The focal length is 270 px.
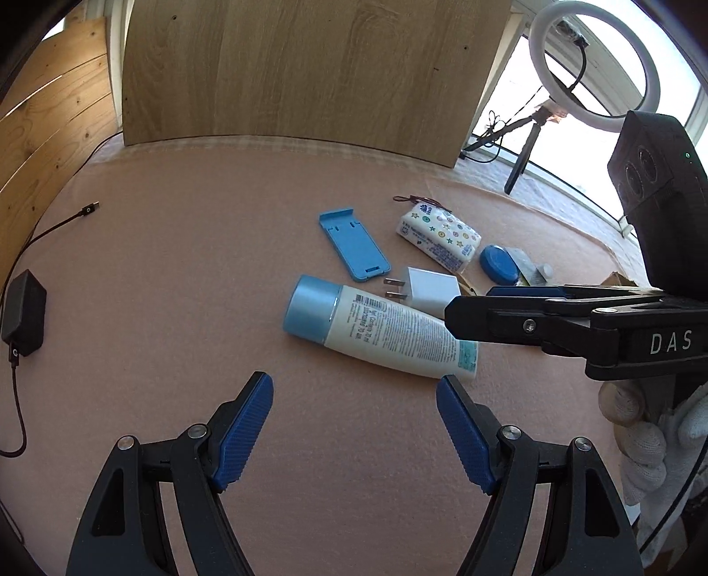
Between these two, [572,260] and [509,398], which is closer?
[509,398]

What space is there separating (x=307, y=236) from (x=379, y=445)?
17.9cm

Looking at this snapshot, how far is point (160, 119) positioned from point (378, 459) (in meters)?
0.490

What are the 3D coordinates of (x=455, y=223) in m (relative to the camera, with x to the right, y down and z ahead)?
(0.100, -0.079, 0.253)

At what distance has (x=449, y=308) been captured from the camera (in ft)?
0.367

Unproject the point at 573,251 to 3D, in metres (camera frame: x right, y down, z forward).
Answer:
(0.399, -0.094, 0.377)

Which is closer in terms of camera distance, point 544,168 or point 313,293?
point 313,293

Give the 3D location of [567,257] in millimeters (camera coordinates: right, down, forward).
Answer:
(360, -76, 356)

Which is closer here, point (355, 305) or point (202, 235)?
point (355, 305)

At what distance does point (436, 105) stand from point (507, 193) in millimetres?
205

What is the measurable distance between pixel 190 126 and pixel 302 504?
0.457m

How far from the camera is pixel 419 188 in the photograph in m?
0.325

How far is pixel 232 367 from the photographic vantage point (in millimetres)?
162

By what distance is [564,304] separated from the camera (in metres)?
0.075

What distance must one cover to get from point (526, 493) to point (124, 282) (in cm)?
27.4

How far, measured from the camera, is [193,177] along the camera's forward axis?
0.249 m

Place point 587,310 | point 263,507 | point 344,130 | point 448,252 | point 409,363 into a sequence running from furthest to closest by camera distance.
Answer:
point 344,130
point 448,252
point 409,363
point 263,507
point 587,310

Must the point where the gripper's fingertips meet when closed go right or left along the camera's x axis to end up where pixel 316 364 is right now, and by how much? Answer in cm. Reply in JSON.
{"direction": "left", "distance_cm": 2.6}

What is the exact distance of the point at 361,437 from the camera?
15.9 centimetres

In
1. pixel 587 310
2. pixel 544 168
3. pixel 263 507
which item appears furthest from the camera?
pixel 544 168

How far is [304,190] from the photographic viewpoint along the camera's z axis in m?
0.270

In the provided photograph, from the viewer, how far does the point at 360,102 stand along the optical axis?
30.2 centimetres

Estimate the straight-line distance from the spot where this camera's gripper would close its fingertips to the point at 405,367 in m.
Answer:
0.056

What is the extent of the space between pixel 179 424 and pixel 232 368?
0.054m

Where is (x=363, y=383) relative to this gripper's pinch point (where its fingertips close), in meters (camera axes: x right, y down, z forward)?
(0.005, 0.020, 0.048)

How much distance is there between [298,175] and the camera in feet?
0.930

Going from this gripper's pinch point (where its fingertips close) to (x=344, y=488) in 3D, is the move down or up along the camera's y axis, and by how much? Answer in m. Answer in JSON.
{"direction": "down", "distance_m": 0.079}
